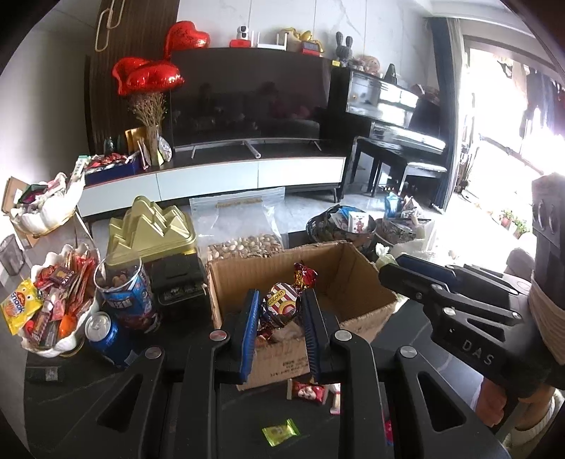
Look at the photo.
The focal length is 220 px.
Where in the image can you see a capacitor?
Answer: No capacitor in view, so I can't say.
